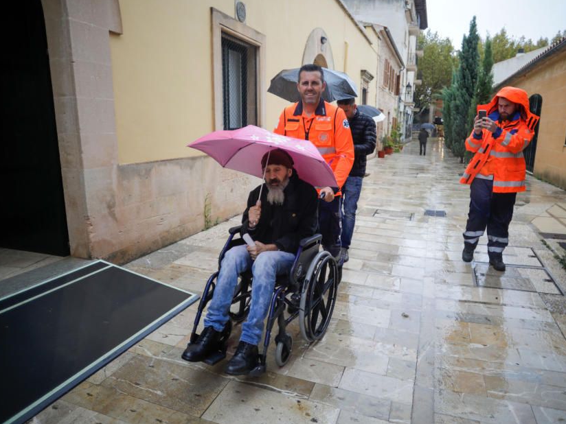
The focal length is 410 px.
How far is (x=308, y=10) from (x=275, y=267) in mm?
8438

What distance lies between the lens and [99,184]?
4.11 meters

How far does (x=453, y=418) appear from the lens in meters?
2.18

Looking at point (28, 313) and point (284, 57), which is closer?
point (28, 313)

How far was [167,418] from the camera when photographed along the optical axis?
220 centimetres

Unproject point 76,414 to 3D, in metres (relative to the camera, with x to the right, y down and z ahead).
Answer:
(-1.09, 1.08, 2.23)

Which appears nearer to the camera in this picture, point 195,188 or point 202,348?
point 202,348

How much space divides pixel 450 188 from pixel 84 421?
9.99 metres

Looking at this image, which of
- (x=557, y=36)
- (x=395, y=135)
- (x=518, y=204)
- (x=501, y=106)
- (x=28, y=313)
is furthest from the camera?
(x=557, y=36)

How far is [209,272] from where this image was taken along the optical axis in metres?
4.30

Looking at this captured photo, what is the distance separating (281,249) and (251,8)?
213 inches

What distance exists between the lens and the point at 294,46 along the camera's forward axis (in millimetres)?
8755

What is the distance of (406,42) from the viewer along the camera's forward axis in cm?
3065

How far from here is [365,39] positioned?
16.3 m

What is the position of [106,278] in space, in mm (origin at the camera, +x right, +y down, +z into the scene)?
(-1647, 628, 3926)

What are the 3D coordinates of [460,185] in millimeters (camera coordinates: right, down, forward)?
(4805, -715, 10868)

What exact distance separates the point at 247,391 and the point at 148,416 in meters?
0.54

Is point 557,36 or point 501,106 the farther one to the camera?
point 557,36

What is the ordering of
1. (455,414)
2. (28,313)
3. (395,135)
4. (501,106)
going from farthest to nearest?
(395,135)
(501,106)
(28,313)
(455,414)

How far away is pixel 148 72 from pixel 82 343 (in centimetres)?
308

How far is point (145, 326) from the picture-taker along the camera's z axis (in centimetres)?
314

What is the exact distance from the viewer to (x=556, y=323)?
3185 mm

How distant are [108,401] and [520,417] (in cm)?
226
